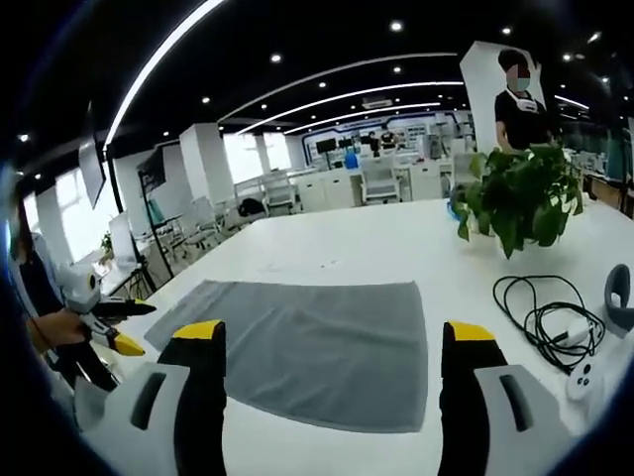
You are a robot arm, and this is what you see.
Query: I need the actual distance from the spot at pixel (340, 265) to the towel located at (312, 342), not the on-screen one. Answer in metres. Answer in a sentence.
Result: It's about 0.280 m.
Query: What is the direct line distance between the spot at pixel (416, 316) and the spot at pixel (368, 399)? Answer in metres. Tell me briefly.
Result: About 0.188 m.
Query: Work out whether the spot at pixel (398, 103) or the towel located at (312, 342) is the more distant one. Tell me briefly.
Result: The spot at pixel (398, 103).
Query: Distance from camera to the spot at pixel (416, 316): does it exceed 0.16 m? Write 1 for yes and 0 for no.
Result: 1
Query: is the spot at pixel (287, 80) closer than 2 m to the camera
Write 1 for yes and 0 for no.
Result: 0
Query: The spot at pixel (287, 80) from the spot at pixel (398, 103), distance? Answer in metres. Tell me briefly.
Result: Around 3.599 m, point to point.
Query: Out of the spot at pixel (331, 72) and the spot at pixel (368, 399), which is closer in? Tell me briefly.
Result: The spot at pixel (368, 399), I think.
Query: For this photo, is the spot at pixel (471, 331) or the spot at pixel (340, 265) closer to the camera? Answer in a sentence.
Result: Pretty sure it's the spot at pixel (471, 331).
